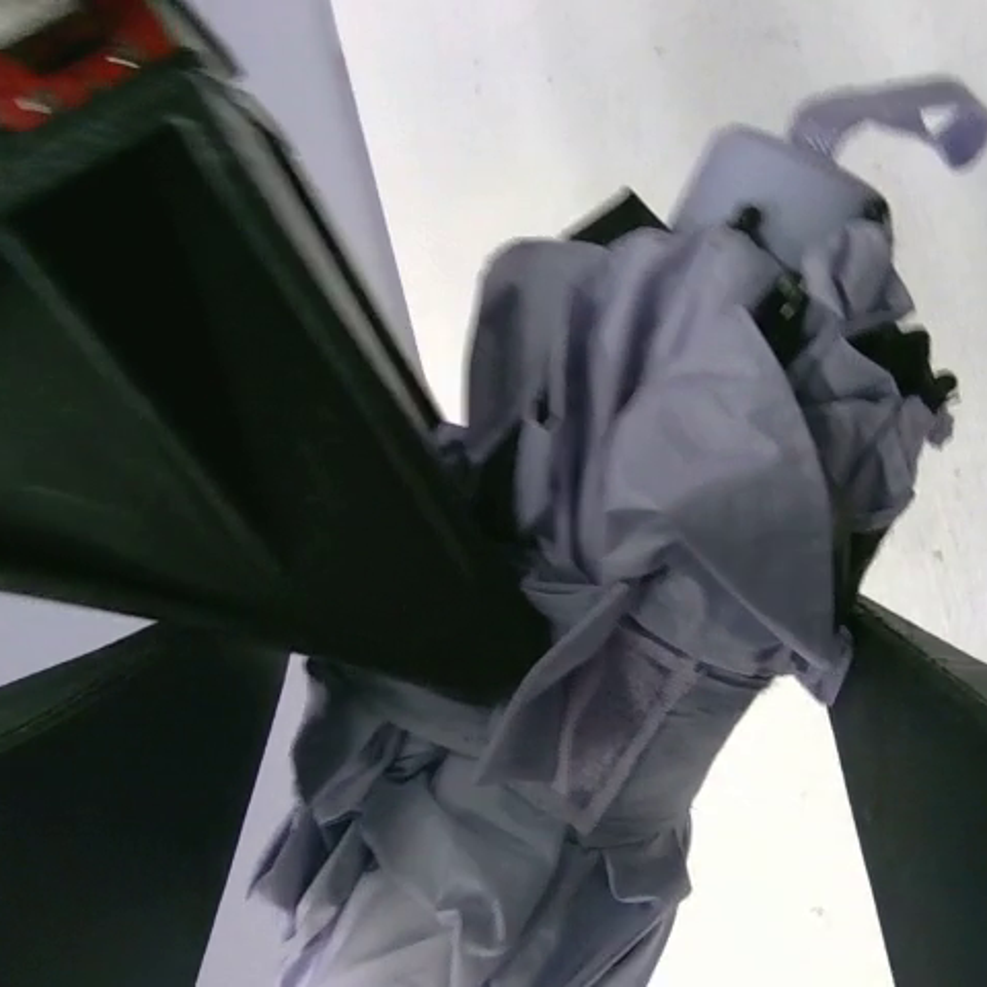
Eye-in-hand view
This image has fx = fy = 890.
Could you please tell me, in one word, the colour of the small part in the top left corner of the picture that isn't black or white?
Red
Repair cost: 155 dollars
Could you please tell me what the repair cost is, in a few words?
155 dollars
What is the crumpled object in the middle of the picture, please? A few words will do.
Bunched-up grey fabric with straps
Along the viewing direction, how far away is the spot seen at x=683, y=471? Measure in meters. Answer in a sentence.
The camera depth at the spot seen at x=683, y=471 is 0.104 metres.
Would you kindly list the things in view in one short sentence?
There is a bundle of grey fabric with a strap, dark gripper parts, a red part and a pale surface.
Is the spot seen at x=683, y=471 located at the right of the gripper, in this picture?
Yes
